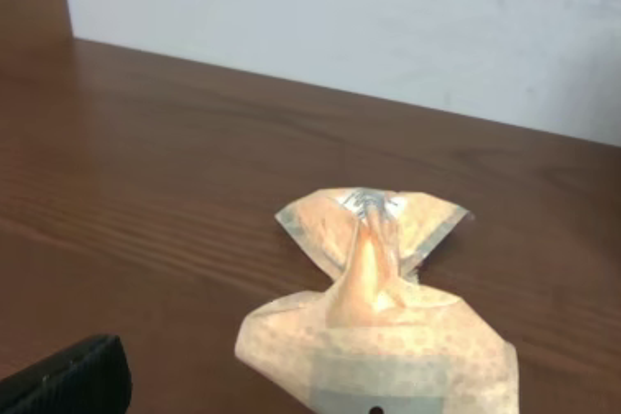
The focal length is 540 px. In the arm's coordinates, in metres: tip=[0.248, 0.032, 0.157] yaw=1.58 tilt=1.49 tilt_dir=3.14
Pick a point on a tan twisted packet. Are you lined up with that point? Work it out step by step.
Tan twisted packet: at (380, 349)
Going straight down, the gripper lands: below the image
Offset right in the image ≈ 0.016 m
Offset up in the image ≈ 0.118 m
Image right, in the arm's axes = (cos(yaw), sin(yaw)) = (cos(1.58), sin(1.58)) = (-0.009, 1.000)
Image up, in the arm's axes = (-sin(yaw), cos(yaw)) = (-1.000, -0.009)
Move = offset right × image right + offset up × image up = 0.016 × (-0.009, 1.000) + 0.118 × (-1.000, -0.009) = (-0.118, 0.015) m
New position = tip + move = (0.248, 0.032) + (-0.118, 0.015) = (0.130, 0.047) m
Distance to move = √((-0.118)² + 0.015²) = 0.119 m
Lined up (within 0.02 m)? 0.119 ≥ 0.02, so no
